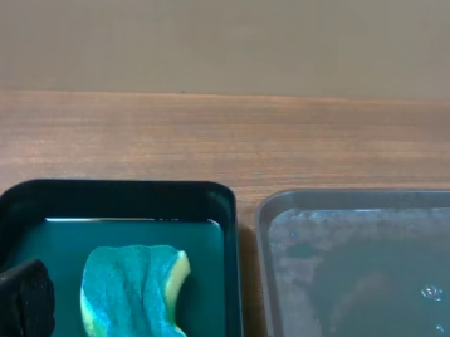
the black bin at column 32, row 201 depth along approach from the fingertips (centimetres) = 21
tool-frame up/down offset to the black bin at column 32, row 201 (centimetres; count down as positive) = +13
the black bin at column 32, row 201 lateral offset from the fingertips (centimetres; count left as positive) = +19
